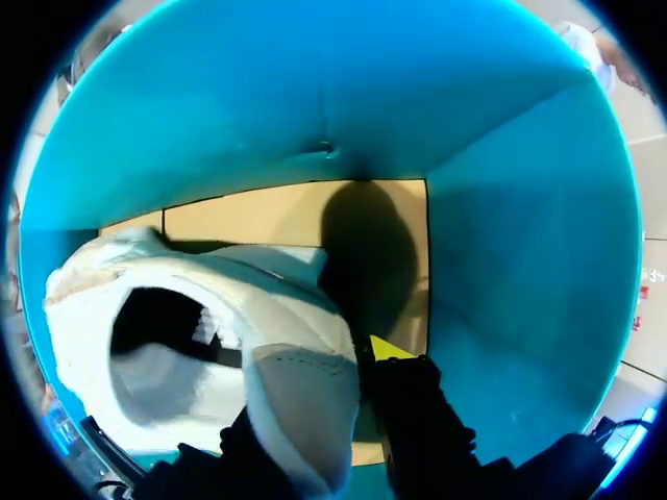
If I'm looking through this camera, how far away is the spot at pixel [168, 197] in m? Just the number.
0.110
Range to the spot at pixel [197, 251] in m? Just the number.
0.138
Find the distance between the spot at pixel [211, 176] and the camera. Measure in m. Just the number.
0.098
